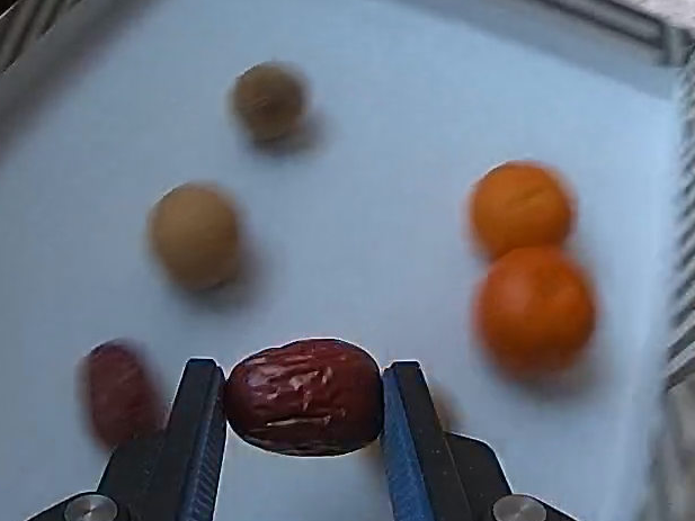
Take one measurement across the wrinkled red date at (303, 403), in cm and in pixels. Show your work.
Real span: about 2.1 cm
Endpoints: (303, 340), (303, 457)
Apparent span = 457 - 340 = 117 px
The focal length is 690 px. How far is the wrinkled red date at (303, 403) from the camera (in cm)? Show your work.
Depth = focal length * real span / apparent span = 690 * 2.1 / 117 = 12.4 cm
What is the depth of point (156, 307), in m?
0.184
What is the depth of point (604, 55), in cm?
24.9
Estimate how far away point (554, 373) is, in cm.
17.9
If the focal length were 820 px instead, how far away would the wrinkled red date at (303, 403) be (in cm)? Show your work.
Depth = focal length * real span / apparent span = 820 * 2.1 / 117 = 14.7 cm
